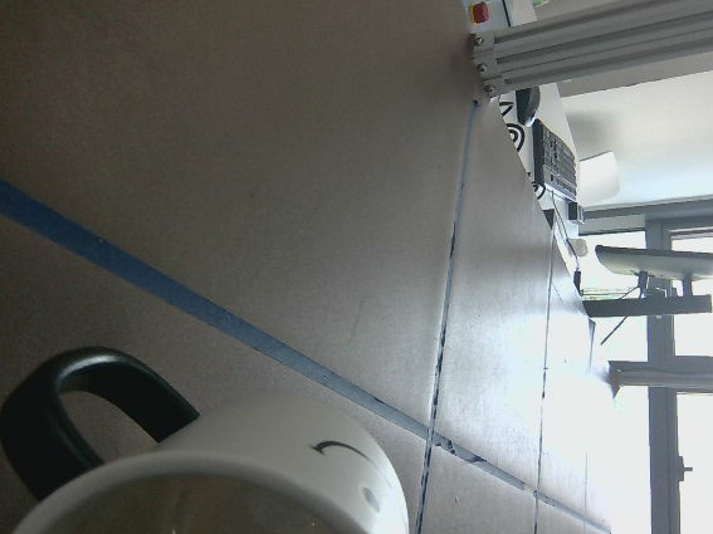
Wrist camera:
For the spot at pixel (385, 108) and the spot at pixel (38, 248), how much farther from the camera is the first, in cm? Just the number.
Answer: 23.1
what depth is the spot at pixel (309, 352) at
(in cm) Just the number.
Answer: 33.2
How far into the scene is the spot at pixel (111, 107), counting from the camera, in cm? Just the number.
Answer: 22.6
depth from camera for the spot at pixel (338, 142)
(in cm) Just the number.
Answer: 37.0
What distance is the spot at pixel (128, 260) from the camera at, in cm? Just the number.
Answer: 23.0
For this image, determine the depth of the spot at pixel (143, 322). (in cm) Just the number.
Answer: 23.4
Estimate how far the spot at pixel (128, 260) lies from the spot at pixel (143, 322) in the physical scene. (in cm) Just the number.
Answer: 2.5
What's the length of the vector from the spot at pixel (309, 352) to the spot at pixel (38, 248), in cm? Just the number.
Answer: 16.5
